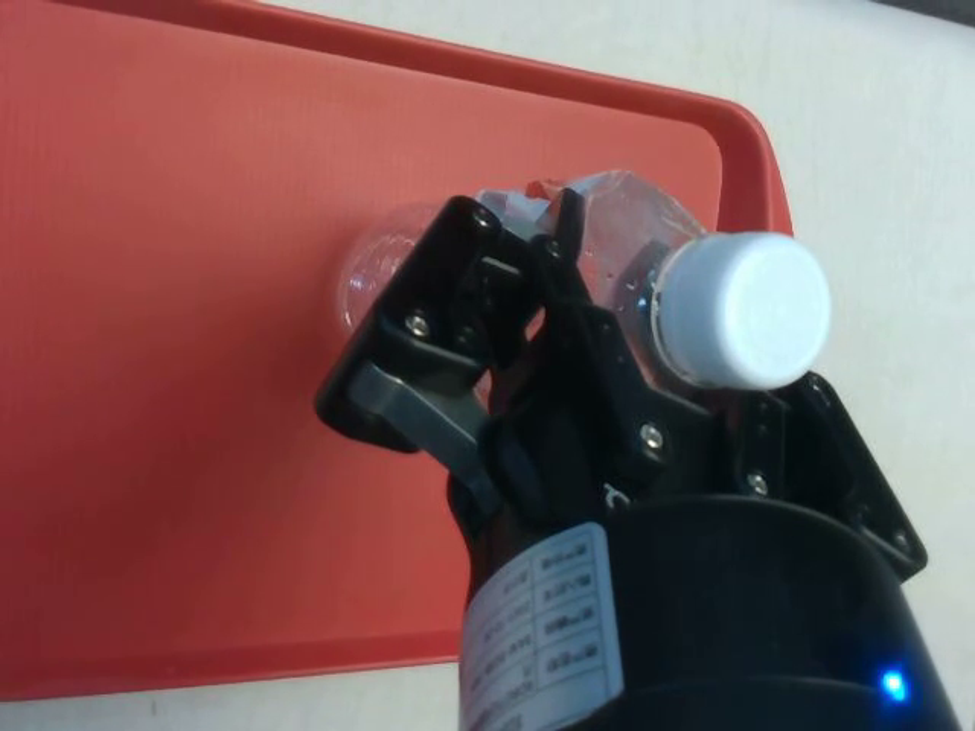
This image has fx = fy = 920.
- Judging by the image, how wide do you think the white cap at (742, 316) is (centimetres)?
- Roughly 3.4 centimetres.
